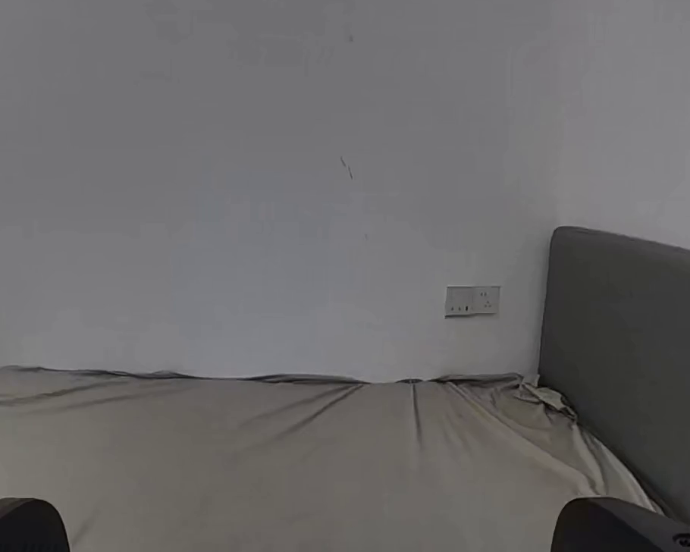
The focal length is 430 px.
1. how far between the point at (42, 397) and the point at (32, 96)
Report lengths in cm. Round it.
99 centimeters
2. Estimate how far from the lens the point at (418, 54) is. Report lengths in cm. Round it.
117 centimeters
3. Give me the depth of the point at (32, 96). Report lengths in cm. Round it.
110 centimeters
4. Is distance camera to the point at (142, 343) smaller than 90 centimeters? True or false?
false
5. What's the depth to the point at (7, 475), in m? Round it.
0.70 meters
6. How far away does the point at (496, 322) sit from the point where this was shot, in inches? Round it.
53 inches
